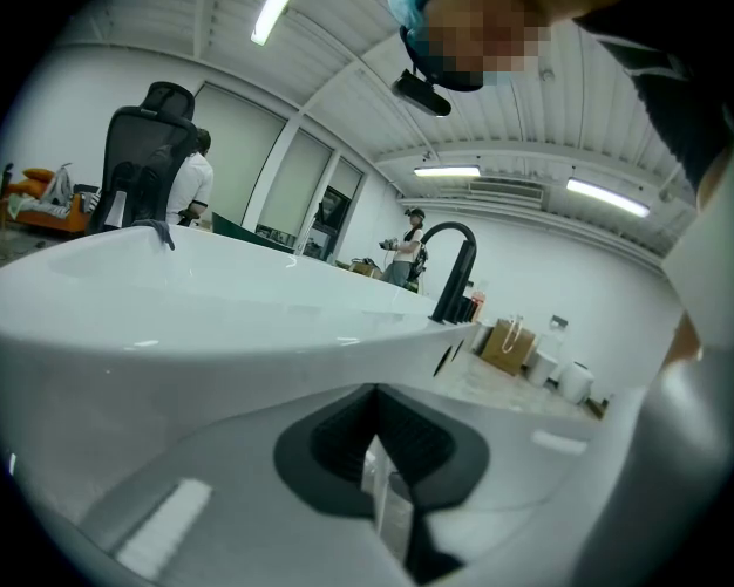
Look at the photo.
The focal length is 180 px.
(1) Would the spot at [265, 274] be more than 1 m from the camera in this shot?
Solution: No.
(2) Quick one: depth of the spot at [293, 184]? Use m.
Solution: 2.58
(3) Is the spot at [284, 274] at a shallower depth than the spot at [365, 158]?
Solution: Yes.
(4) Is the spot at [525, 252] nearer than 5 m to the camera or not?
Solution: Yes.
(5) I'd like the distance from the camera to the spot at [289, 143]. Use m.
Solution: 2.16
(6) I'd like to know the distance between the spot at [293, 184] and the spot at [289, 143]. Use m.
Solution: 0.68
